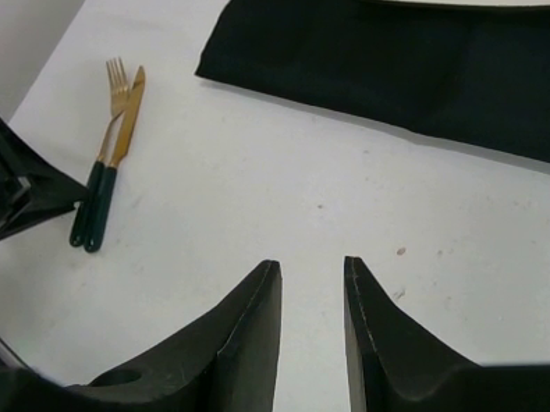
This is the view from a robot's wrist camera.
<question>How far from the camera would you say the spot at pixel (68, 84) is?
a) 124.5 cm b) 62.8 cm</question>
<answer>b</answer>
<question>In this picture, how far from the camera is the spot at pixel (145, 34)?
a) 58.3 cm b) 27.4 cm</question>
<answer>a</answer>
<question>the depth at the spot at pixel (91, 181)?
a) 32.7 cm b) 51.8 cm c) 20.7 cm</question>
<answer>b</answer>
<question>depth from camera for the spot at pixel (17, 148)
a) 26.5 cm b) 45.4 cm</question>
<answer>b</answer>
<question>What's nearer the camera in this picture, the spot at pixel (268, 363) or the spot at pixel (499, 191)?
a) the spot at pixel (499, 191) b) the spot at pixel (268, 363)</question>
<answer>b</answer>
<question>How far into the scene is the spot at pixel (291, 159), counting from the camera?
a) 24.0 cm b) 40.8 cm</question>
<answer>b</answer>
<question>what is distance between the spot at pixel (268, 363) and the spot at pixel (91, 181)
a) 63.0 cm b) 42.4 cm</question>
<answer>b</answer>
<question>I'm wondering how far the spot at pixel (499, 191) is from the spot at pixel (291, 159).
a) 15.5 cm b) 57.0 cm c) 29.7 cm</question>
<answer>a</answer>
